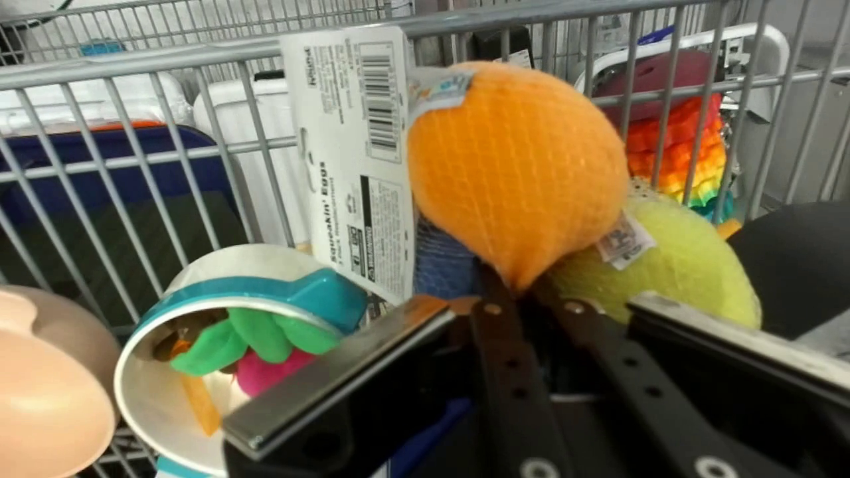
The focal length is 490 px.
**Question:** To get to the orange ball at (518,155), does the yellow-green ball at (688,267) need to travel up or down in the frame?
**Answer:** up

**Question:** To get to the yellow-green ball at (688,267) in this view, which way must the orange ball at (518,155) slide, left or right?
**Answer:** right

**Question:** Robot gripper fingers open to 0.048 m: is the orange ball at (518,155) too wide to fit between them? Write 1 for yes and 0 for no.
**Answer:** 1

